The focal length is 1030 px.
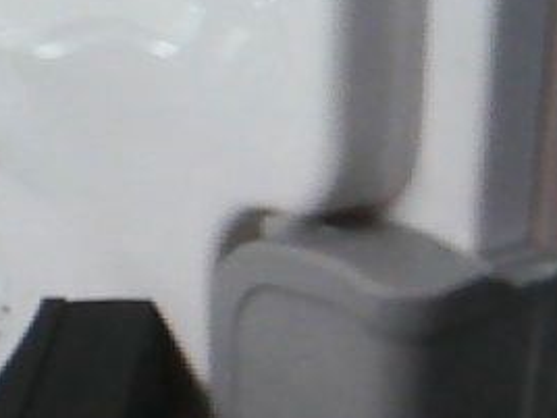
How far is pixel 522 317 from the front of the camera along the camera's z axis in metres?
0.090

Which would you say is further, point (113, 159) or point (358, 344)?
point (113, 159)

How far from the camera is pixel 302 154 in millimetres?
95

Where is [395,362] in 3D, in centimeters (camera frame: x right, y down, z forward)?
(1.0, 1.2, 8.6)

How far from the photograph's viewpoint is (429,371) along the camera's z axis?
86 mm

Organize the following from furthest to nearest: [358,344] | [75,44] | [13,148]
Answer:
[13,148]
[75,44]
[358,344]

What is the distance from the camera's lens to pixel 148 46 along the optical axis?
110 millimetres

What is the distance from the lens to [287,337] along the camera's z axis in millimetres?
95

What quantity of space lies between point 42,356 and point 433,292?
0.128ft

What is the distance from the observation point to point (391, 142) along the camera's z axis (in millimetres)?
94

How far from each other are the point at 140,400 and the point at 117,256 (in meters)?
0.018

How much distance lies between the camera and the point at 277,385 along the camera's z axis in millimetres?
98

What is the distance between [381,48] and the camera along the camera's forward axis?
90 millimetres

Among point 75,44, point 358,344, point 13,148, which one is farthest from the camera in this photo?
point 13,148

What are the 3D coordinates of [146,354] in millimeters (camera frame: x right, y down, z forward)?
(-13, 14, 103)

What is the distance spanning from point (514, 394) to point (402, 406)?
1.1 cm

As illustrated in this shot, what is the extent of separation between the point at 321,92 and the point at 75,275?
43mm

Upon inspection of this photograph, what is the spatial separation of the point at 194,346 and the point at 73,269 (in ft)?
0.058

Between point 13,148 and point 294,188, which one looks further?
point 13,148

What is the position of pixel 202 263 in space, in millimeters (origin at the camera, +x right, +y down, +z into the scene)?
(-8, 6, 112)

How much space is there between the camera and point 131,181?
0.376 ft

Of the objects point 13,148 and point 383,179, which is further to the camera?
point 13,148
